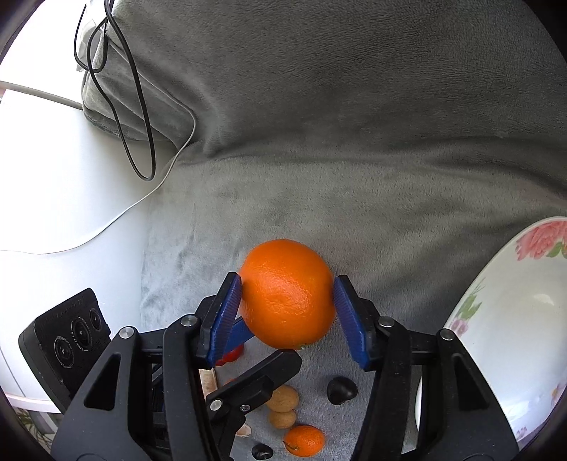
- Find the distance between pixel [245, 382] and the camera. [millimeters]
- About 98 mm
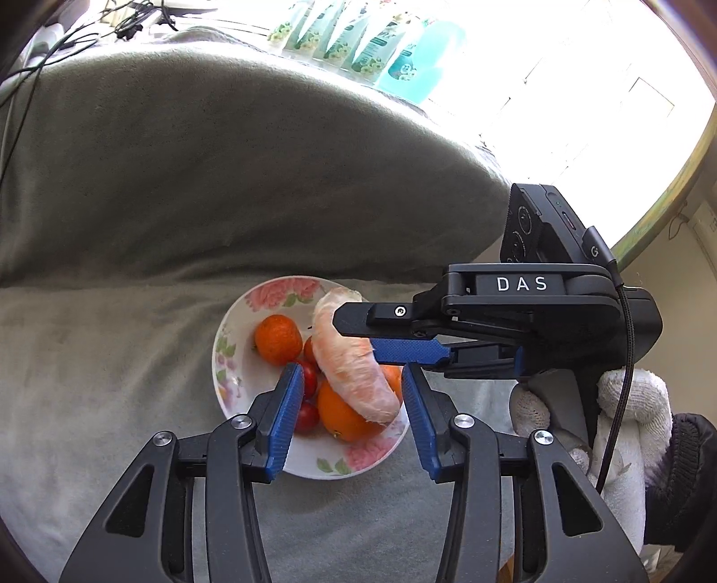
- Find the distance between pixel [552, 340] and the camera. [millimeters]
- About 101 mm
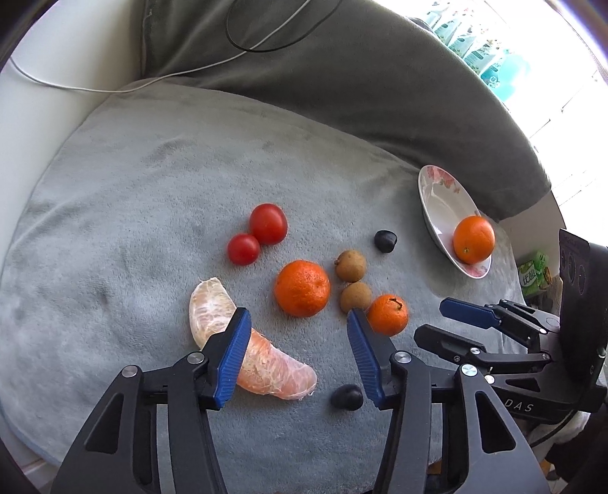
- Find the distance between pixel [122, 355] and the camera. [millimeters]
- About 114 mm
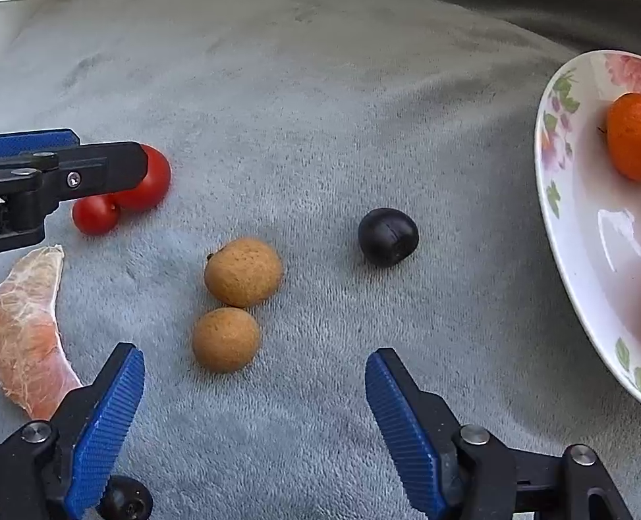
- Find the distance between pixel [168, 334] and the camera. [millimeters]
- About 163 mm
